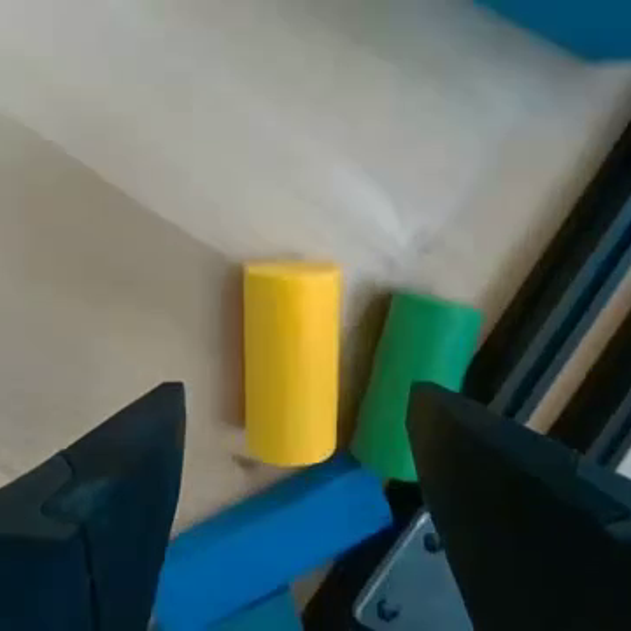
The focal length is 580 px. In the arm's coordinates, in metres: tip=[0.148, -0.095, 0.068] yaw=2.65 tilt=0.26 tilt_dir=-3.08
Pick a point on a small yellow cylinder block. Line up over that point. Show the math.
Small yellow cylinder block: pixel (291, 360)
Going straight down, the gripper lands at: (220, 315)
Offset right in the image ≈ 0.017 m
Offset up in the image ≈ -0.009 m
Image right, in the arm's axes = (cos(yaw), sin(yaw)) = (cos(2.65), sin(2.65)) = (-0.882, 0.472)
Image up, in the arm's axes = (-sin(yaw), cos(yaw)) = (-0.472, -0.882)
Move = offset right × image right + offset up × image up = 0.017 × (-0.882, 0.472) + (-0.009) × (-0.472, -0.882) = (-0.011, 0.016) m
New position = tip + move = (0.148, -0.095) + (-0.011, 0.016) = (0.137, -0.079) m
Distance to move = √((-0.011)² + 0.016²) = 0.019 m
Lined up before the move (within 0.02 m)? 0.019 < 0.02, so yes
